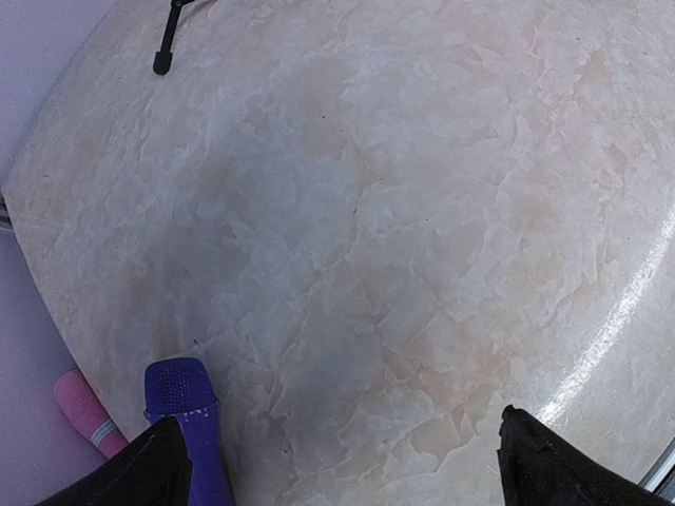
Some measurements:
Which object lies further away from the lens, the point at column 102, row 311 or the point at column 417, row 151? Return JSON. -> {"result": "point at column 102, row 311"}
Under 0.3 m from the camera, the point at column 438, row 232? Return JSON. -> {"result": true}
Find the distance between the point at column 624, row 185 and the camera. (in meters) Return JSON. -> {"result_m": 0.177}
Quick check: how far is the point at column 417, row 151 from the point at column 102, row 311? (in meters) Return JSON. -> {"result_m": 0.276}
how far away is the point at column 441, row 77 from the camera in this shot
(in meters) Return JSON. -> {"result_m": 0.218}
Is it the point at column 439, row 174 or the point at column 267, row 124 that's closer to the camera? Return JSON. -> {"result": "point at column 439, row 174"}
